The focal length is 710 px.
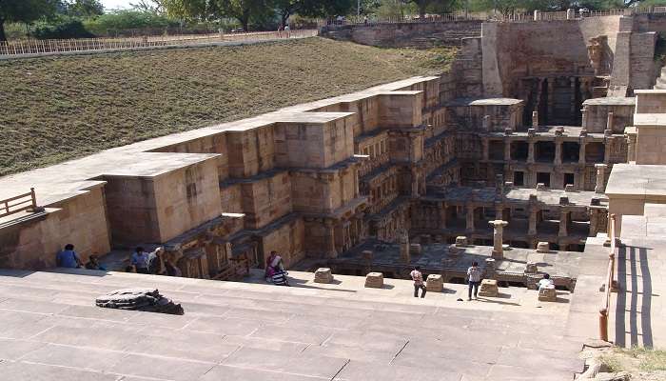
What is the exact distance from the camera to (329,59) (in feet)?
136

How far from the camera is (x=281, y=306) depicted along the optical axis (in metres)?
10.5

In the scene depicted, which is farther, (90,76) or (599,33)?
(599,33)

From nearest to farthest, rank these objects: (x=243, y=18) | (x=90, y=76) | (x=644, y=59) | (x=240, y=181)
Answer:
(x=240, y=181), (x=90, y=76), (x=644, y=59), (x=243, y=18)

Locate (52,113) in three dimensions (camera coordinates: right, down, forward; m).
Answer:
(-8.58, -2.34, 21.78)

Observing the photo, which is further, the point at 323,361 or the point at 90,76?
the point at 90,76

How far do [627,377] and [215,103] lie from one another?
21776mm

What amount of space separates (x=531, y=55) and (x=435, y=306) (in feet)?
137

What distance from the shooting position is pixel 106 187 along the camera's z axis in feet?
51.3

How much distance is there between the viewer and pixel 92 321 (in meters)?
9.16

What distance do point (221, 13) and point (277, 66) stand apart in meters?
22.5

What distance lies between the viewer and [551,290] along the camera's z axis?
1673 cm

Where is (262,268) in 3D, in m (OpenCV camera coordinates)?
(-2.15, 2.35, 21.59)

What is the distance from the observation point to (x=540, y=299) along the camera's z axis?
16.9 m

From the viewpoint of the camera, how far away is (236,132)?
21453 millimetres

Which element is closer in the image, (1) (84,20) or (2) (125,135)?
(2) (125,135)

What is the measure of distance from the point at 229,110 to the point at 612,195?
635 inches

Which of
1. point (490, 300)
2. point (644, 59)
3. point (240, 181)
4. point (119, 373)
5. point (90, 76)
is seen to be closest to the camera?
point (119, 373)

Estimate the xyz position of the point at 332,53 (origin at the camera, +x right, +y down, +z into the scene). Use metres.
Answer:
(-0.03, -8.32, 43.34)

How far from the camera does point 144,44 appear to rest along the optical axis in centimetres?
3469

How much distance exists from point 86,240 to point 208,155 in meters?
3.93

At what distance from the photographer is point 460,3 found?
74500mm

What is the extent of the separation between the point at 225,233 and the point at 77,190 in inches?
187
